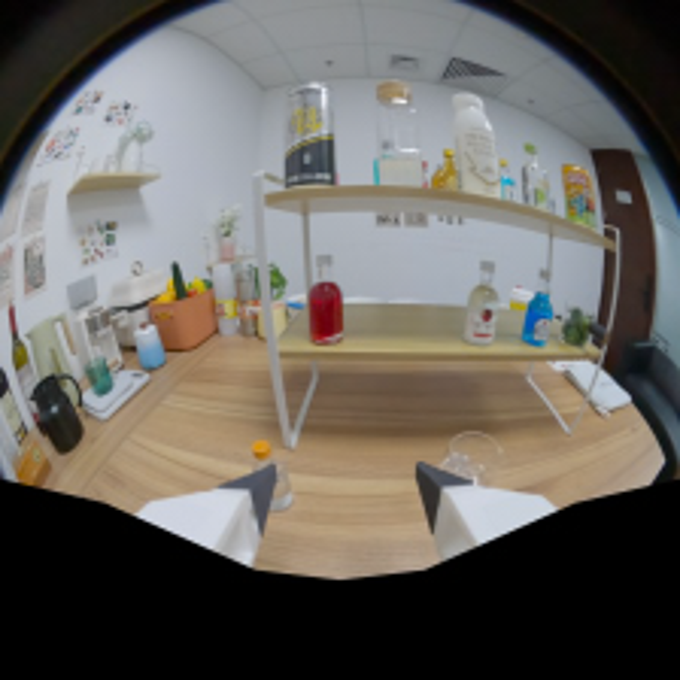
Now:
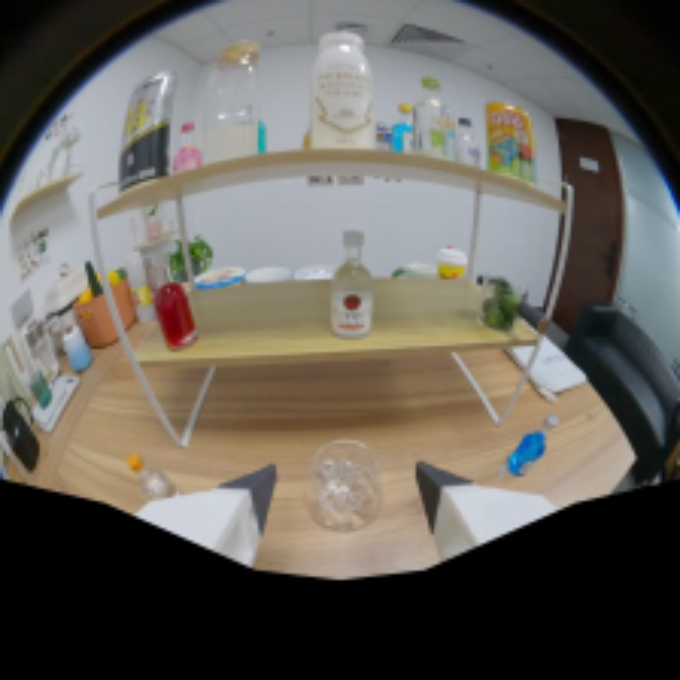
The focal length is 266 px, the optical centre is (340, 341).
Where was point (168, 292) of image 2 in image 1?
[326, 290]
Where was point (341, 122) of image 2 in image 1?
[486, 176]
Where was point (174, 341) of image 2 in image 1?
[321, 336]
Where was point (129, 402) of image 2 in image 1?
[218, 403]
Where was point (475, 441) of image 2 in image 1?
[552, 447]
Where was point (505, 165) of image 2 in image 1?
[577, 216]
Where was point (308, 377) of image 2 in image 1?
[409, 393]
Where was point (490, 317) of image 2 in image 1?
[569, 336]
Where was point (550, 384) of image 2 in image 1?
[605, 402]
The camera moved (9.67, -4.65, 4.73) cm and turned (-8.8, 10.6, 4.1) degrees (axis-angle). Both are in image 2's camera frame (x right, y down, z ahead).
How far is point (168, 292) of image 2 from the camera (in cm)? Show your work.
Match in image 1: (326, 290)
Lens distortion: too large to triangulate
Estimated depth ≈ 21.4 cm
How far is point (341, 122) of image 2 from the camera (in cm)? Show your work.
Match in image 1: (486, 176)
Lens distortion: too large to triangulate
Estimated depth ≈ 14.7 cm
